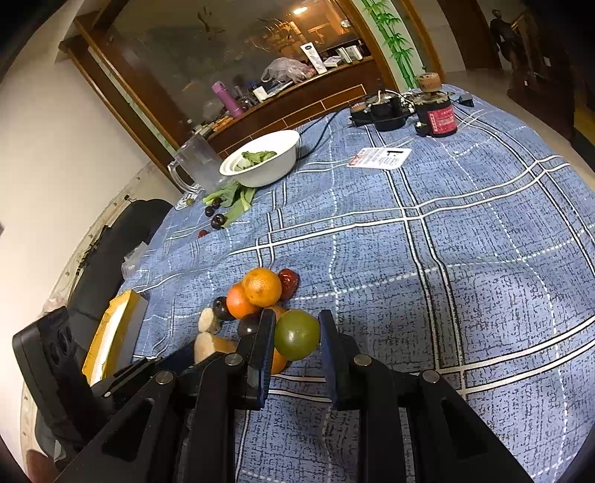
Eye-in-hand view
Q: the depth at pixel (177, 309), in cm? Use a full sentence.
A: The depth of pixel (177, 309) is 27.7cm.
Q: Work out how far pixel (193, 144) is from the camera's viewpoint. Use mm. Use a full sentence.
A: Looking through the camera, pixel (193, 144) is about 407mm away.
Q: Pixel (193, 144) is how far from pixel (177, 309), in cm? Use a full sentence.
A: As the crow flies, pixel (177, 309) to pixel (193, 144) is 34.0cm.
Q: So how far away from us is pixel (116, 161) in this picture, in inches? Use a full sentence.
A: The distance between the lens and pixel (116, 161) is 47.1in.
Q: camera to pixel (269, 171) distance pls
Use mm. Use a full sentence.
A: From where the picture was taken, pixel (269, 171) is about 341mm away.
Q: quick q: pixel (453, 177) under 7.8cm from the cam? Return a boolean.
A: false
